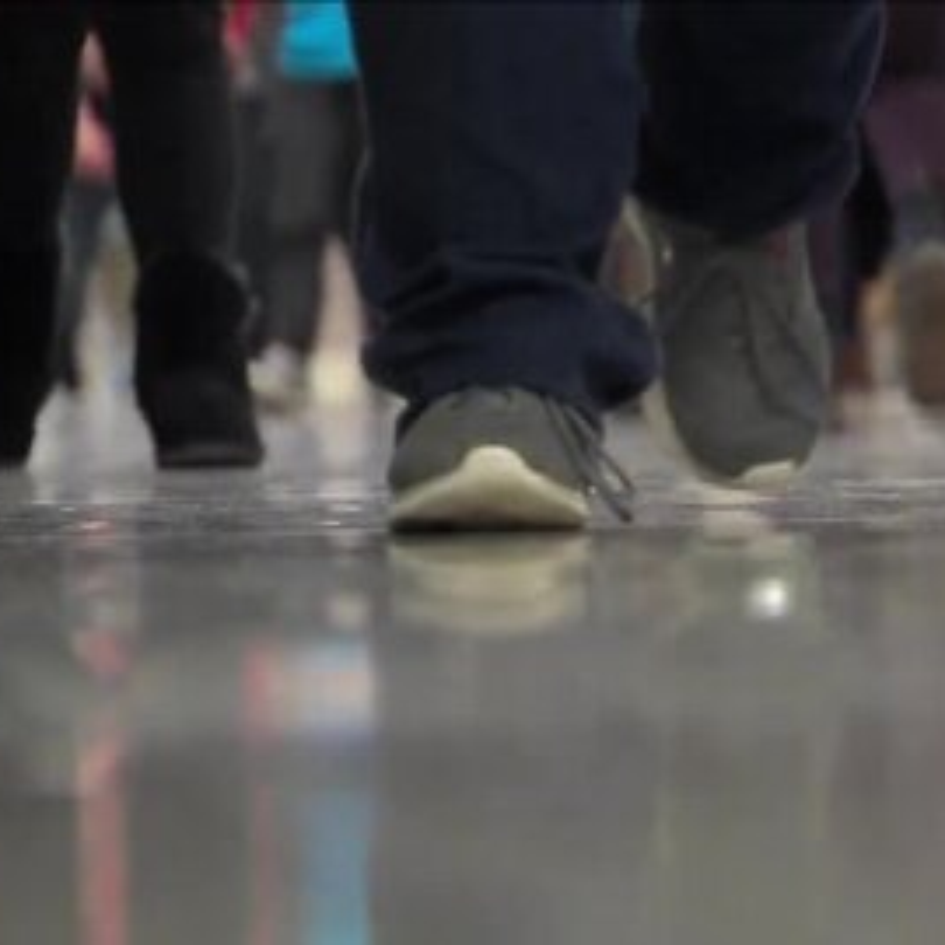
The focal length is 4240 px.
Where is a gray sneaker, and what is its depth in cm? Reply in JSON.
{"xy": [733, 348], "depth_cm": 273.0}
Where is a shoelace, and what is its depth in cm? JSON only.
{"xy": [593, 460], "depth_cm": 242.4}
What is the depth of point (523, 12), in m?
2.388
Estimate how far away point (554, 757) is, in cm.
198.9
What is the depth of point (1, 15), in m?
3.253
